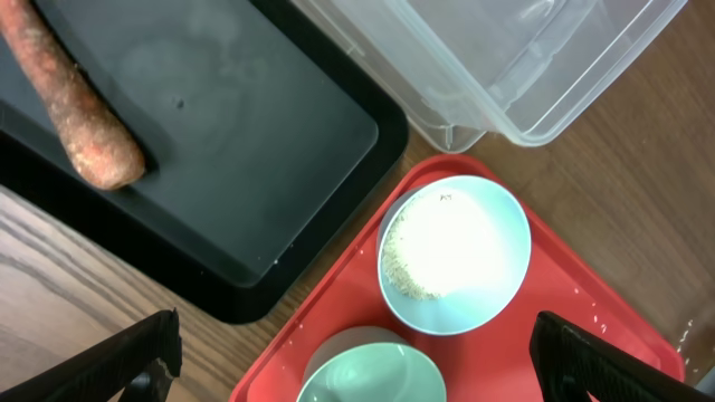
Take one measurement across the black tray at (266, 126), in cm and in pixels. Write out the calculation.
Real span: about 21.2 cm
Edges: (61, 40), (347, 218)
Apparent span = sqrt((347 - 61)^2 + (218 - 40)^2) = 337 px
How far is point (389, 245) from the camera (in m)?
0.29
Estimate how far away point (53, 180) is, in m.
0.23
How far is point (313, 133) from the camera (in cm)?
26.6
